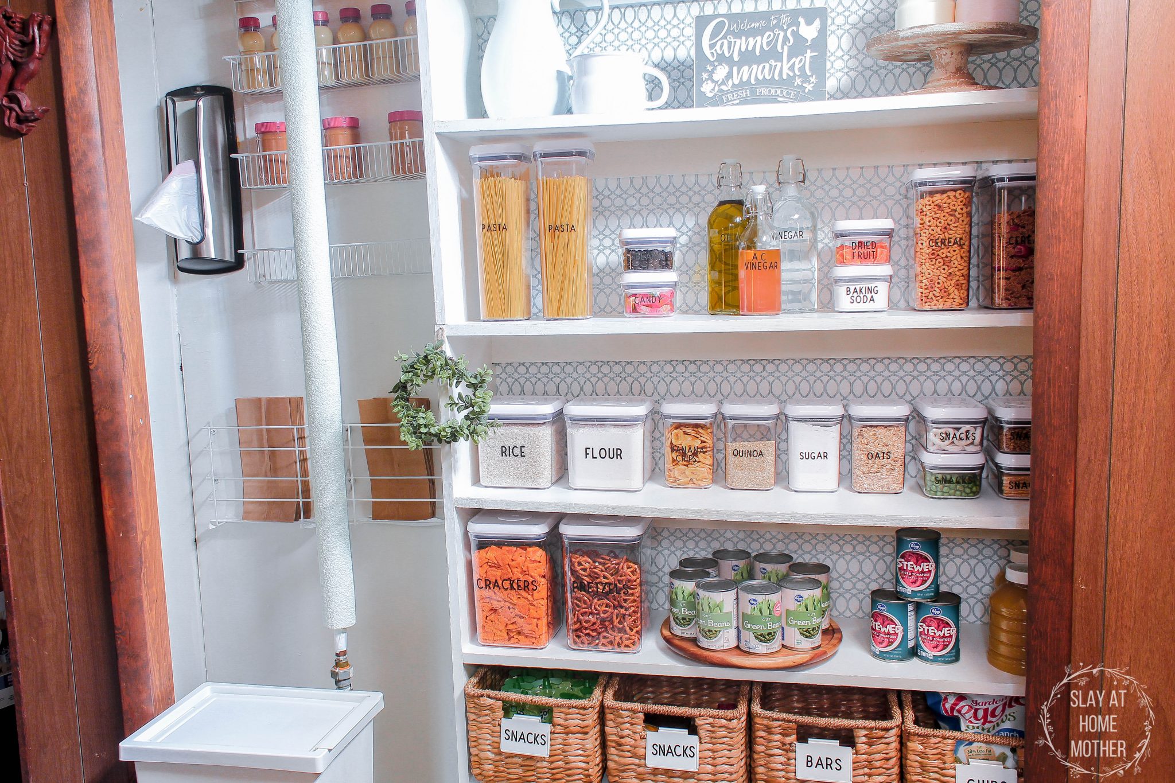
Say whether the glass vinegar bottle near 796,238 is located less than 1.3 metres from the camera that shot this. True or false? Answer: false
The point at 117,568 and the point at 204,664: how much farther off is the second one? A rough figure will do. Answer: 0.3 metres
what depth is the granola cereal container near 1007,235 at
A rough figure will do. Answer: 1.6 metres
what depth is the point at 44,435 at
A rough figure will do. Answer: 1.9 metres
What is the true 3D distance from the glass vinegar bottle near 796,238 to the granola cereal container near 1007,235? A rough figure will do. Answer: 0.3 metres
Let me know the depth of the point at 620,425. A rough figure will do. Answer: 1.7 metres
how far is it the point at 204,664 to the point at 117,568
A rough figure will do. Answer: 0.4 metres
